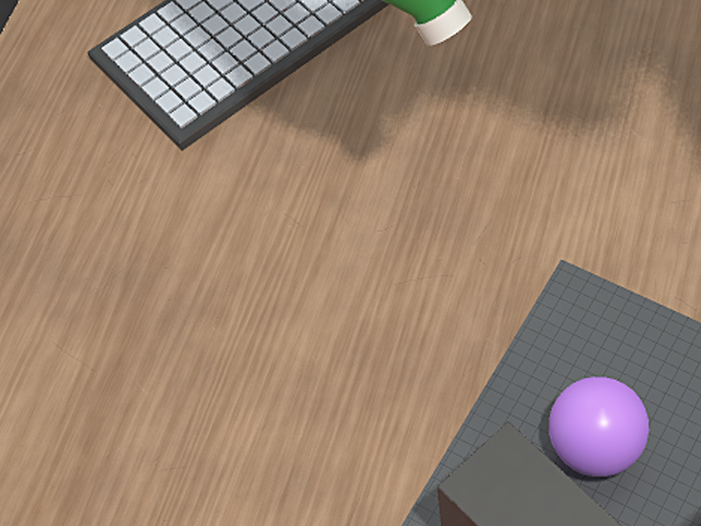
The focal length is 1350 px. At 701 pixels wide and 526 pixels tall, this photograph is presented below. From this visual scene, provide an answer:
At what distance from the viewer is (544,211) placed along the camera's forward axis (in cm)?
103.2

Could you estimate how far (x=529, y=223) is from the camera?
3.373 ft

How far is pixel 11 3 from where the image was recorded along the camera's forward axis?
7.705ft

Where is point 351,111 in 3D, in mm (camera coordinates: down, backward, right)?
(-123, -1098, 1)

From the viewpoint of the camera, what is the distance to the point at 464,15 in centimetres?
74.7

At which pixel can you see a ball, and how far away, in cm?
[598, 426], 86.8 cm

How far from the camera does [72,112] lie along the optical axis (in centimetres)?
112.3

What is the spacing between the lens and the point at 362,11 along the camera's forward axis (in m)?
1.133

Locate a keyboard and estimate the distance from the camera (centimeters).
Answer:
(235, 32), 112.9 centimeters

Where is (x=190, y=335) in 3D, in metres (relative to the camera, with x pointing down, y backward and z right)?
(0.053, -1.006, -0.118)

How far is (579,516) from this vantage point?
2.632ft

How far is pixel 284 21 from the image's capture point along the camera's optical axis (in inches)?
44.51
